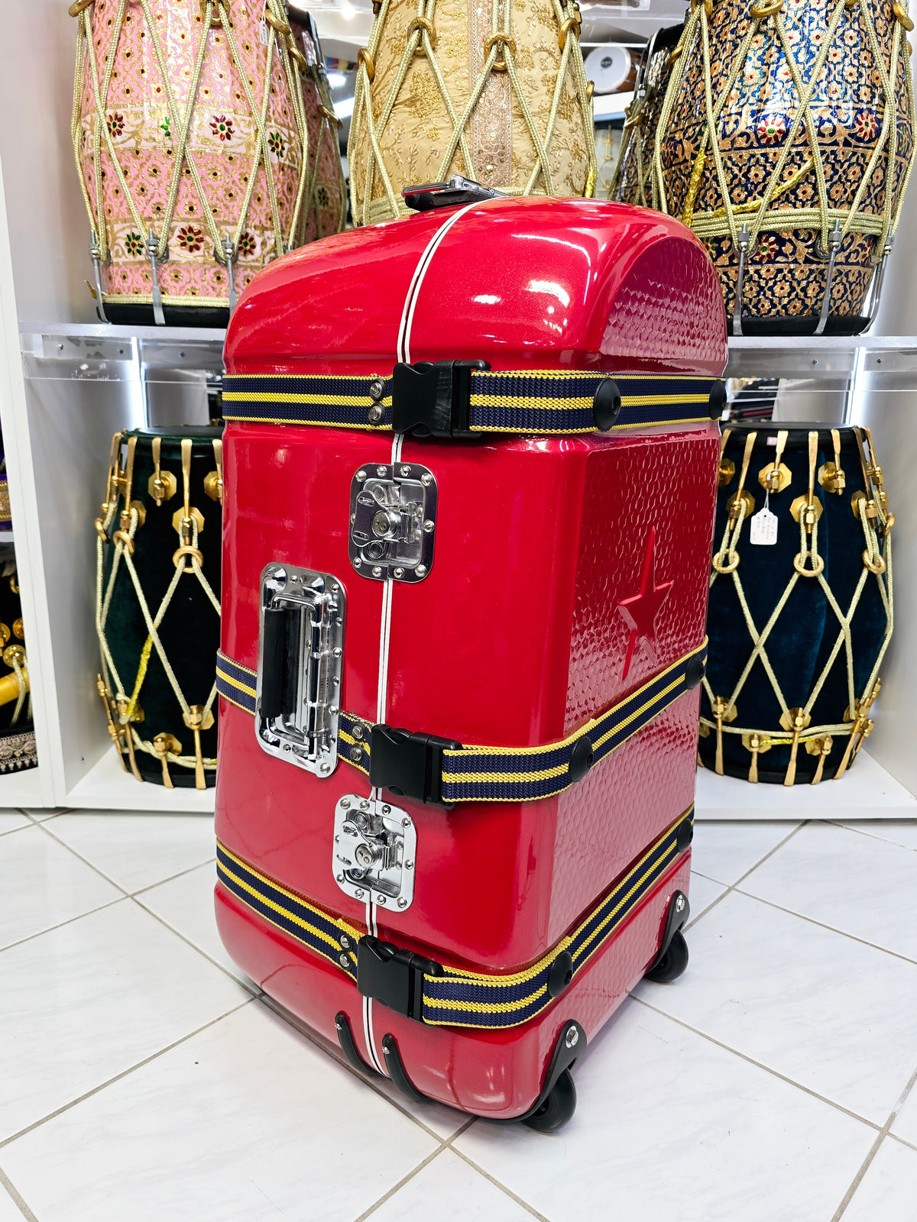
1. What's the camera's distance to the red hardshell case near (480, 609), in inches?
32.2 in
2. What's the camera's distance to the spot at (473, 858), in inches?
33.6 in
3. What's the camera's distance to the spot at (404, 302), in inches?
32.4 in
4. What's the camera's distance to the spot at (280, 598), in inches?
36.3 in
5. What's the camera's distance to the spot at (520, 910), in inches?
33.4 in
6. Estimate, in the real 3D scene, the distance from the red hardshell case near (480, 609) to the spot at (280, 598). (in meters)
0.199 m
